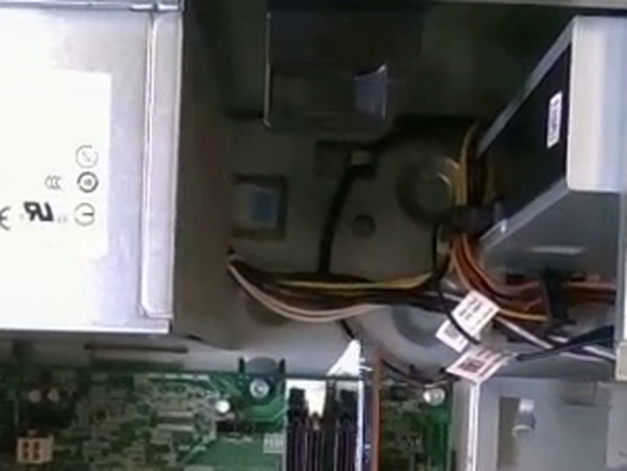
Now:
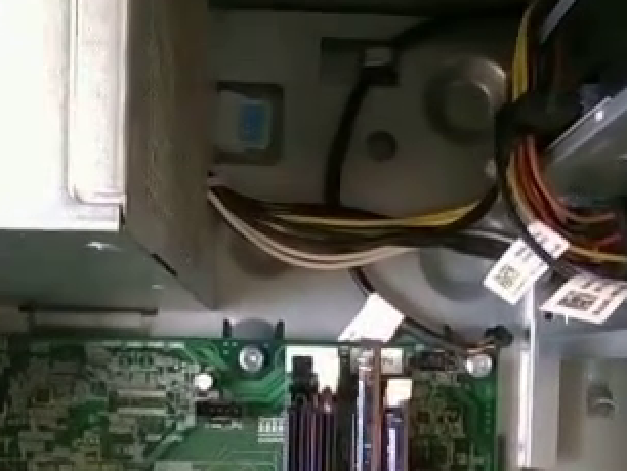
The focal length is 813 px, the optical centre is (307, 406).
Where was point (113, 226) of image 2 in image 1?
[164, 330]
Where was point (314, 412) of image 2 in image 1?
[306, 431]
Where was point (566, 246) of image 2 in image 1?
[497, 310]
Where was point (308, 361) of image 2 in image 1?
[301, 392]
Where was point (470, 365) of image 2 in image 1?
[427, 396]
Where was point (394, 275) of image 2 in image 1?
[371, 324]
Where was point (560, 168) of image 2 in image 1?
[490, 254]
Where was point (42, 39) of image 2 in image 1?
[125, 222]
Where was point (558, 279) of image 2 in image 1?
[497, 330]
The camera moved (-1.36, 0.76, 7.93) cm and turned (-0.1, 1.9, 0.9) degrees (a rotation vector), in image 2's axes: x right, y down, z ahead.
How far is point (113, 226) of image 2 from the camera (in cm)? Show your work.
In image 1: (164, 330)
Lens distortion: small
With the camera's turn undone = (164, 330) rotated by (0.1, -1.9, -0.9) degrees = (135, 331)
Parallax in y = 331 - 226 = 105 px
Pixels from centre = 331 - 406 = -75 px
Depth = (focal length × move down - pixels from centre × move ahead) / parallax = (813 × 0.76 - (-75) × 7.93) / 105 = (617.88 - (-594.75)) / 105 = 1212.63 / 105 = 11.5 cm
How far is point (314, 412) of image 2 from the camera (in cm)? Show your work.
In image 1: (306, 431)
Lens distortion: small
With the camera's turn undone = (306, 431) rotated by (0.1, -1.9, -0.9) degrees = (279, 430)
Parallax in x = 279 - 314 = -35 px
Pixels from centre = 279 - 307 = -28 px
Depth = (focal length × move right - pixels from centre × move ahead) / parallax = (813 × (-1.36) - (-28) × 7.93) / (-35) = (-1105.68 - (-222.04)) / (-35) = -883.64 / (-35) = 25.2 cm
